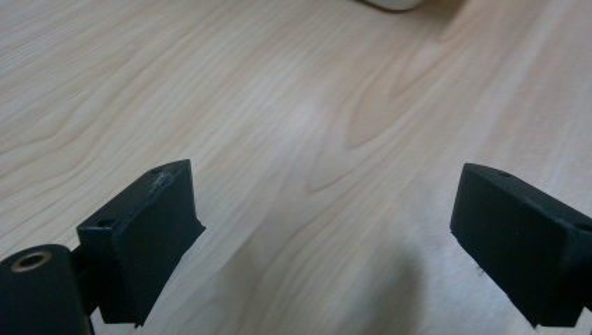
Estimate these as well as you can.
distance from the spot at (131, 109) to the spot at (566, 145), in centimeters? A rough figure will do. The direct distance between the spot at (131, 109) and the spot at (566, 145) works out to 21 cm.
distance from camera to the spot at (238, 177), in centimeters? A rough figure will do. The image puts the spot at (238, 177) at a depth of 13 cm.
How far does the spot at (238, 177) sit from the spot at (506, 98), in centimeters? A rough figure will do. The straight-line distance between the spot at (506, 98) and the spot at (238, 177) is 14 cm.
Measure the spot at (338, 28) to the spot at (150, 207), straight line. Give it in centimeters. A rough figure will do. Measured point to point, the spot at (338, 28) and the spot at (150, 207) are 15 cm apart.
Is the spot at (566, 145) more than 7 cm from where the picture was taken? yes
Depth of the spot at (64, 182) from the viewer, in centimeters? A rough figure will do. The image puts the spot at (64, 182) at a depth of 13 cm.
what depth is the spot at (150, 207) at
Give it in centimeters. A rough figure will do. The depth of the spot at (150, 207) is 7 cm.
Camera distance of the spot at (338, 28), in centimeters? A rough figure will do. Relative to the camera, the spot at (338, 28) sits at a depth of 18 cm.
